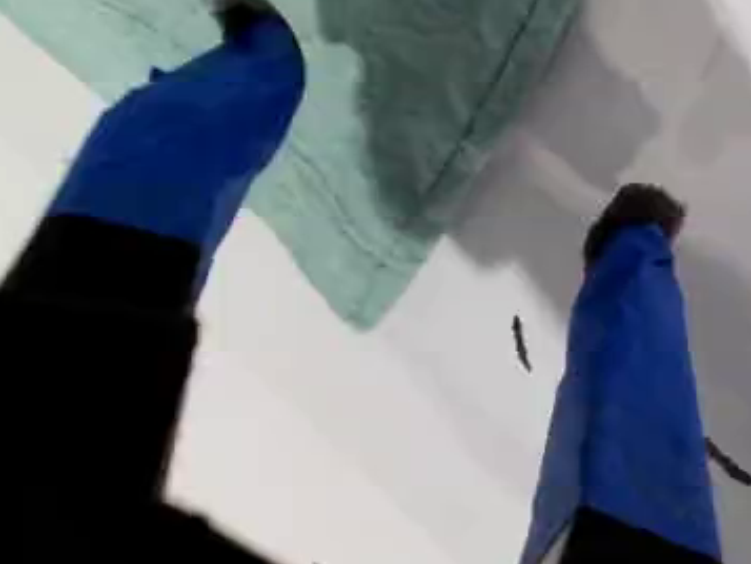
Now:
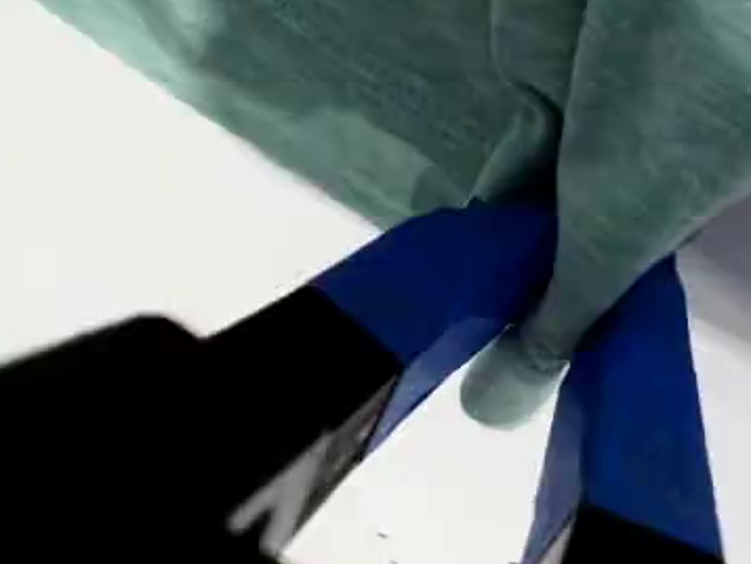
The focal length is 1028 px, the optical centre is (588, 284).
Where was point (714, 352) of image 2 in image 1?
[270, 344]
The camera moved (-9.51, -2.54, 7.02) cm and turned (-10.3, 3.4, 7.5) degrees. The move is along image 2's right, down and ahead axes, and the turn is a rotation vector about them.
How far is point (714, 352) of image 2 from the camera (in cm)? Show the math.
Match in image 1: (270, 344)
Lens distortion: small
Corrected for the turn = (270, 344) rotated by (10.3, -3.4, -7.5) degrees = (200, 205)
Disparity in x = 200 - 714 = -514 px
Pixels from centre = 200 - 588 = -388 px
Depth = (focal length * move right - pixels from centre * move ahead) / disparity = (1028 * (-9.51) - (-388) * 7.02) / (-514) = (-9776.28 - (-2723.76)) / (-514) = -7052.52 / (-514) = 13.7 cm
